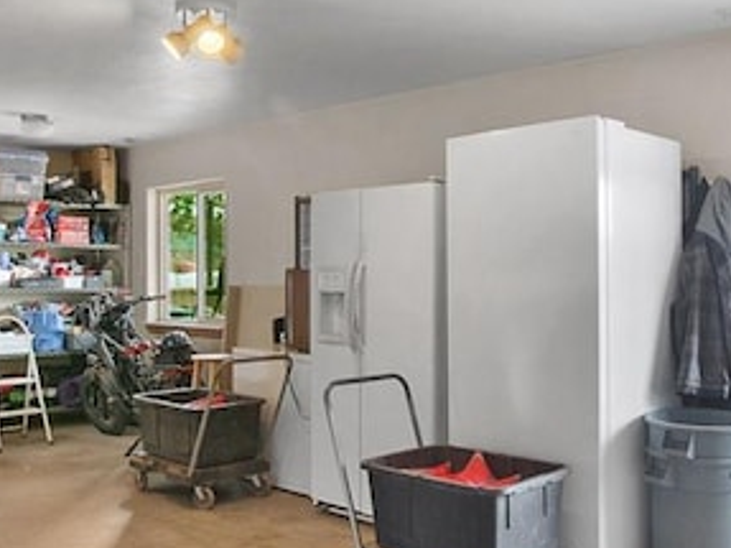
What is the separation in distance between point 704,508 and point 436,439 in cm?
145

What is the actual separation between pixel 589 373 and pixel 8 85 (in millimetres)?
4231

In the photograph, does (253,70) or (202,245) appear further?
(202,245)

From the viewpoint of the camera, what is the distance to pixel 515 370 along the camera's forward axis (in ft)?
11.7

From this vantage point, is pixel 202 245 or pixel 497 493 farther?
pixel 202 245

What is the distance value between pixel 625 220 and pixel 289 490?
111 inches

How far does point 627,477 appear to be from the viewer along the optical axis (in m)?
3.39

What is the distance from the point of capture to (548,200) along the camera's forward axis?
345 cm

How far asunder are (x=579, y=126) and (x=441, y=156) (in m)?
1.94

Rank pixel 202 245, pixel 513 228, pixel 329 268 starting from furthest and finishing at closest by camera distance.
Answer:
pixel 202 245 → pixel 329 268 → pixel 513 228

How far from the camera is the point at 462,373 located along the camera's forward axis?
3.81 meters

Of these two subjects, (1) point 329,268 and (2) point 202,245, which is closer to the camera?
(1) point 329,268

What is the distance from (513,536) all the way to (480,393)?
31.3 inches

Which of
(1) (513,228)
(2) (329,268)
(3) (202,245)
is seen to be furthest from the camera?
(3) (202,245)

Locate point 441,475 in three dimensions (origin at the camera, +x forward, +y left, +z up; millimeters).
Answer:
(3569, -352, -899)

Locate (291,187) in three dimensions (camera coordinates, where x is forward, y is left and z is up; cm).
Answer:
(634, 52, 65)

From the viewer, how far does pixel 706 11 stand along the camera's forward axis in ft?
11.6

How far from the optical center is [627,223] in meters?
3.44

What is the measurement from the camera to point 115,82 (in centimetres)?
543

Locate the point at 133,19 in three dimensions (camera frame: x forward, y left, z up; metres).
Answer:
(4.08, 1.06, 1.20)

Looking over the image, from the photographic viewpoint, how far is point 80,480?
5697mm

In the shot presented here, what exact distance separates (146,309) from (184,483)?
313cm

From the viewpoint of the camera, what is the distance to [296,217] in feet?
20.3
